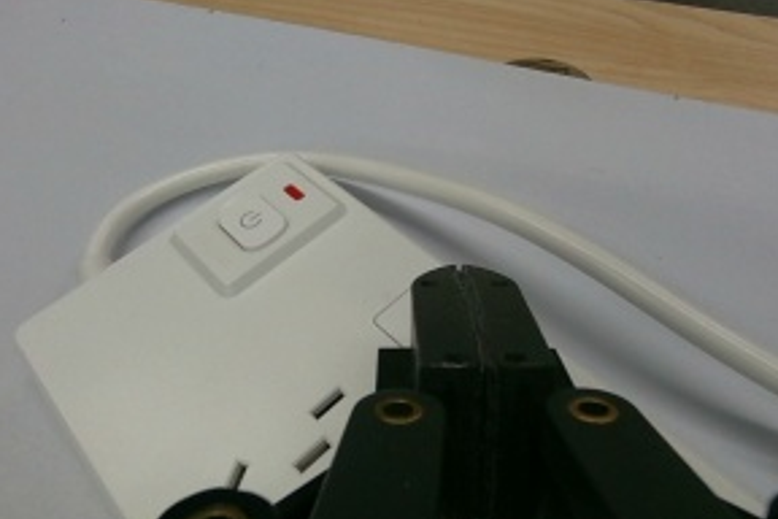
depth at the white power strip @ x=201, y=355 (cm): 13.1
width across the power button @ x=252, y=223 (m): 0.013
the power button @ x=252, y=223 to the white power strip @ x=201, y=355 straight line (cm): 3.7
